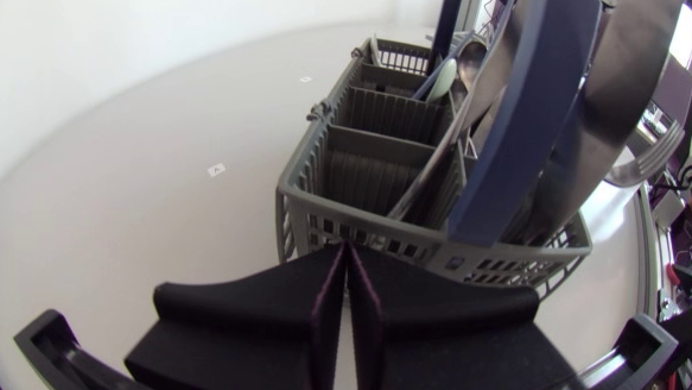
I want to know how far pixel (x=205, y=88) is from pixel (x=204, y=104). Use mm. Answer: 59 mm.
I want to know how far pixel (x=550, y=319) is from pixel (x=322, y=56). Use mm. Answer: 562 mm.
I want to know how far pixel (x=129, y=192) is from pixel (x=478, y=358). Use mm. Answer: 329 mm.
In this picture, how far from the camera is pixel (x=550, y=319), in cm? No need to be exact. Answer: 17 cm.
